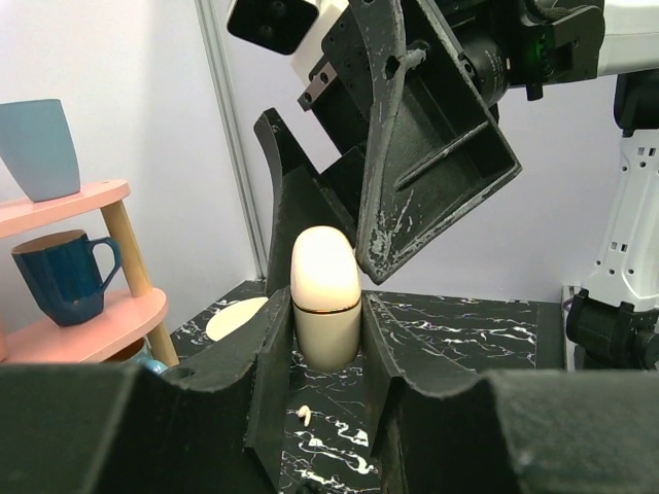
Okay, the closed charging case at (325, 298) versus the spot at (36, 200): which one's closer to the camera?
closed charging case at (325, 298)
the camera and the spot at (59, 20) less than 360 millimeters apart? Reply YES or NO.
NO
camera to the spot at (576, 141) distance pls
Give it in mm. Just the number.
701
What's the depth of the spot at (426, 273) in this frame in mm? Just the number.
908
Is it the case that the spot at (337, 125) lies farther from the camera than the spot at (92, 216)? Reply YES or NO.
NO
